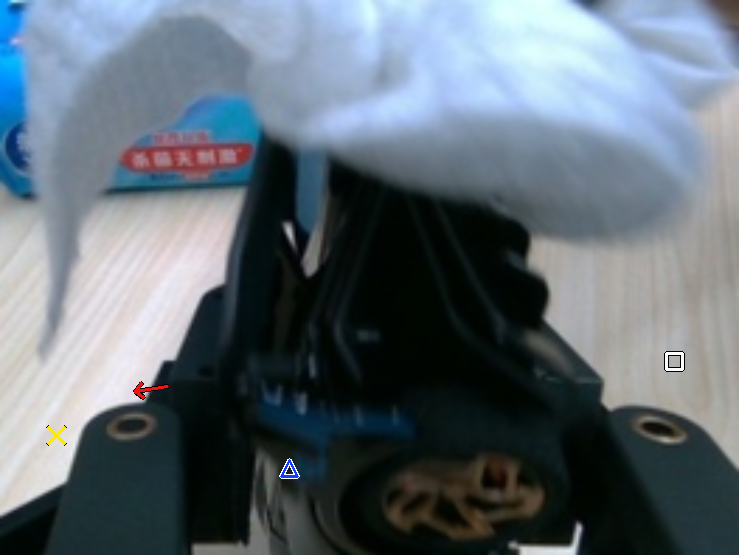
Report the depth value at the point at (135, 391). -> 21.1 centimeters
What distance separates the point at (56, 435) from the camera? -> 19.8 centimeters
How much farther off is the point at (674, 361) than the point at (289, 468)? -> 16.0 centimeters
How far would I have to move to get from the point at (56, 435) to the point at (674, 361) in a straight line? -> 22.6 centimeters
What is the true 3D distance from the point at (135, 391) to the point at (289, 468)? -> 15.9 centimeters
